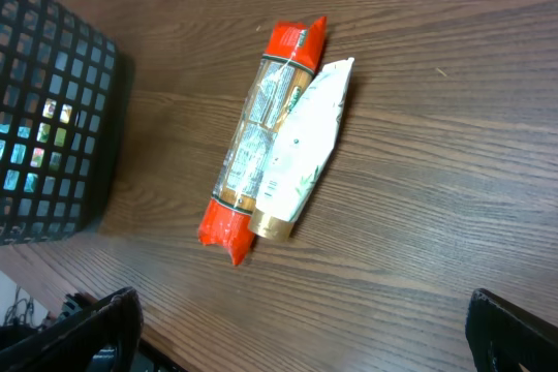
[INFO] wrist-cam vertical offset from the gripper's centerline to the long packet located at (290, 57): 4.4 cm up
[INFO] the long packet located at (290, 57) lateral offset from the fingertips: 1.6 cm left
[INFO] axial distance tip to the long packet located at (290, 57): 34.0 cm
